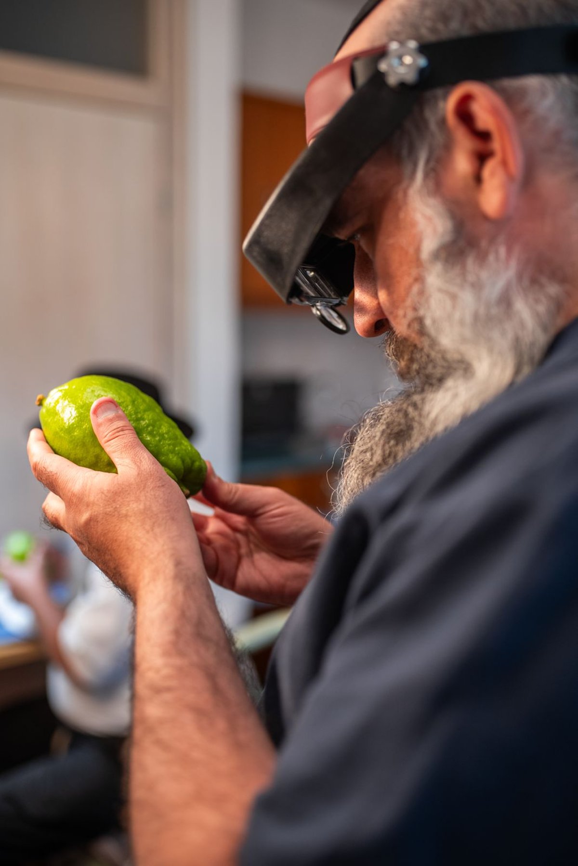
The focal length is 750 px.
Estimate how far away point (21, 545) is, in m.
2.369
